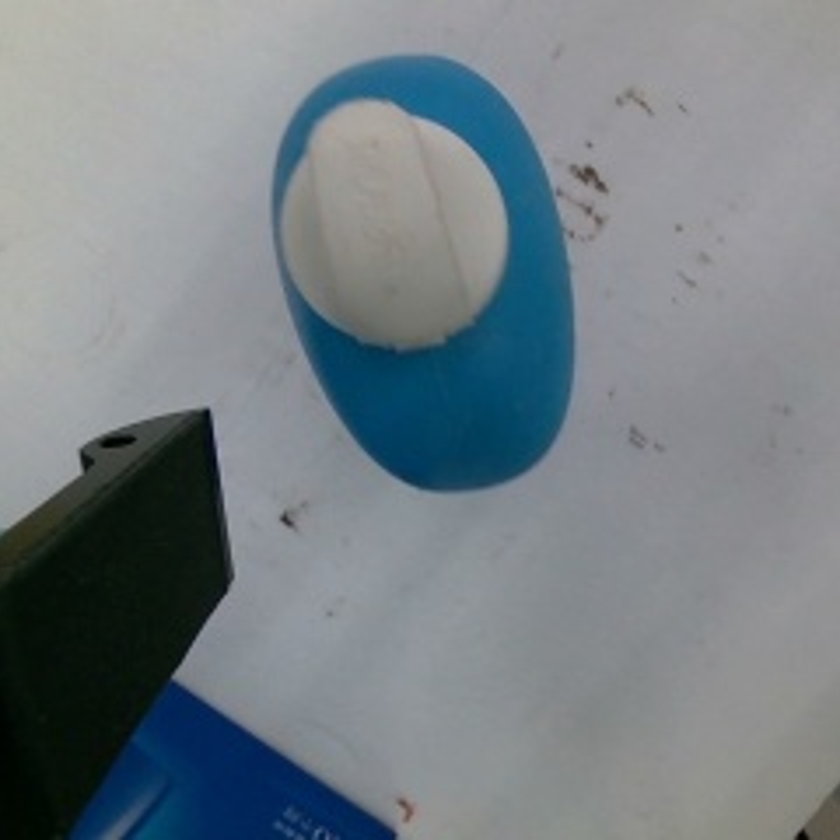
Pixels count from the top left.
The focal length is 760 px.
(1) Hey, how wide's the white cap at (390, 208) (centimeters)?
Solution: 3.1
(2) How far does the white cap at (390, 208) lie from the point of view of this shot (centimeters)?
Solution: 9.9
